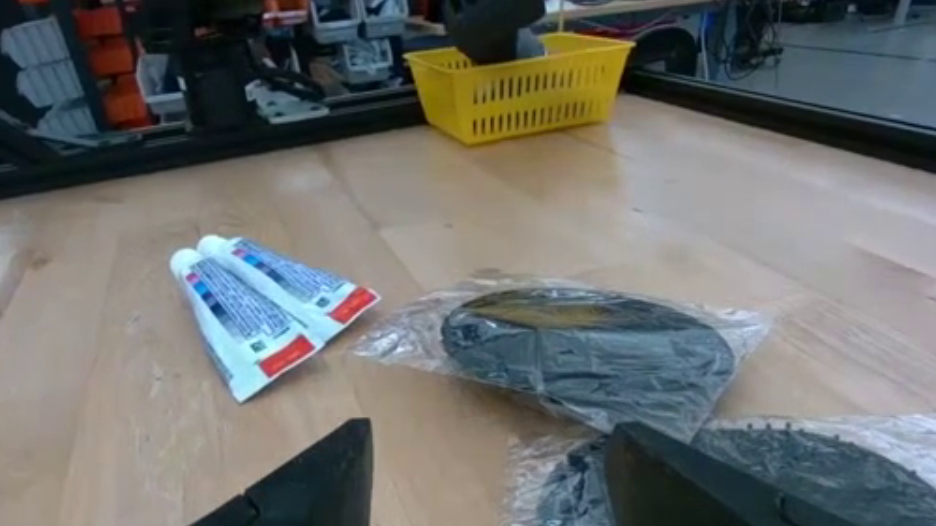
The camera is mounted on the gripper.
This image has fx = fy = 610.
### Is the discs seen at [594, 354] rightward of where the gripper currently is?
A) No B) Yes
B)

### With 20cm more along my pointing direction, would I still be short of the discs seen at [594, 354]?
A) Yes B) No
B)

